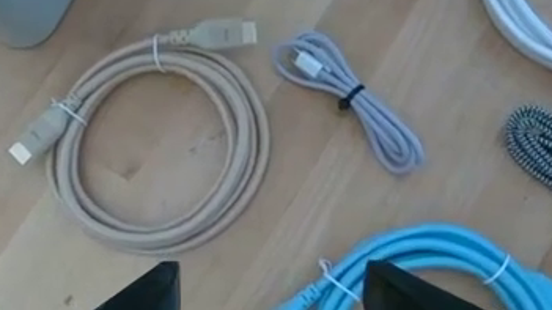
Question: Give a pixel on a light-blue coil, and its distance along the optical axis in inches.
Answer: (444, 244), 11 inches

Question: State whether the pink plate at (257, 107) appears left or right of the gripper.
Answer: No pink plate in this image.

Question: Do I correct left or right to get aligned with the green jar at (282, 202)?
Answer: Can't see any green jar.

